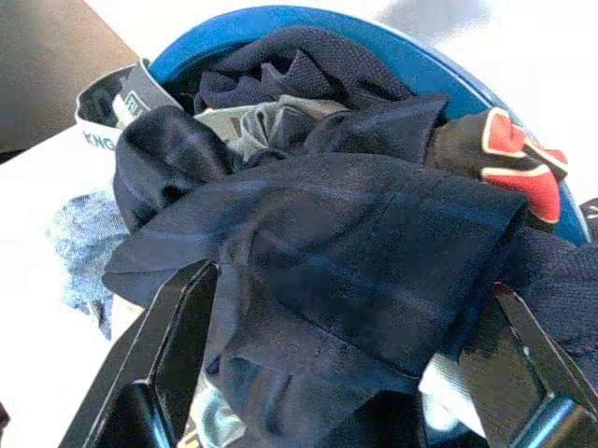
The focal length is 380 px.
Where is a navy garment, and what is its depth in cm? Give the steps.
Location: (300, 61)
Opposite edges: (287, 27), (289, 93)
Apparent size = sqrt((289 - 287)**2 + (93 - 27)**2) = 66 px
Physical size ~ 2.4 cm
Depth = focal length * physical size / apparent size = 380 * 2.4 / 66 = 13.8 cm
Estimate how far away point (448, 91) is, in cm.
11.8
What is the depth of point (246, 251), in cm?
11.4
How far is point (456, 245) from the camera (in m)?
0.088
